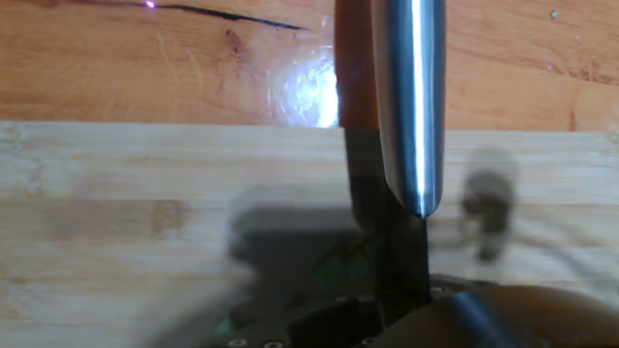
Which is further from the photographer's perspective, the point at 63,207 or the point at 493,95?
the point at 493,95

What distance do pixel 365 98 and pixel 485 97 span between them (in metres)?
0.06

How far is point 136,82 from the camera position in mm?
240

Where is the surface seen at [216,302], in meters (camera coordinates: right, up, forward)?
(-0.046, -0.063, 0.227)

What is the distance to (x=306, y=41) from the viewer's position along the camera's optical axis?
0.24 m

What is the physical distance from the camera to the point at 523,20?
24.5 centimetres

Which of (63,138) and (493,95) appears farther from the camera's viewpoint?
(493,95)

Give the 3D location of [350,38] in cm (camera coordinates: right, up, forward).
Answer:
(2.2, 7.1, 24.3)

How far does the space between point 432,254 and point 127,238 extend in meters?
0.15

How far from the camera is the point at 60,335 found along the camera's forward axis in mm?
226

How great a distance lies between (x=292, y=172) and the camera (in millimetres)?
226

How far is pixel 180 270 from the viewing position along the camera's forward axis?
226mm

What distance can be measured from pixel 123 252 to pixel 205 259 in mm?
39

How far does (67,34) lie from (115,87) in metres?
0.04

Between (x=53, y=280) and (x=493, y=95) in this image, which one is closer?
(x=53, y=280)

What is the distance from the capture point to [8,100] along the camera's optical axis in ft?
0.78

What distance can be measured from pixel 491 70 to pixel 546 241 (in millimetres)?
93

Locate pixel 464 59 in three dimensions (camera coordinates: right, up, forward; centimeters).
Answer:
(8.2, 6.1, 24.5)

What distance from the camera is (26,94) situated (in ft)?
0.78

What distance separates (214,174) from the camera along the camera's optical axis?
224mm

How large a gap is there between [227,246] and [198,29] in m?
0.11
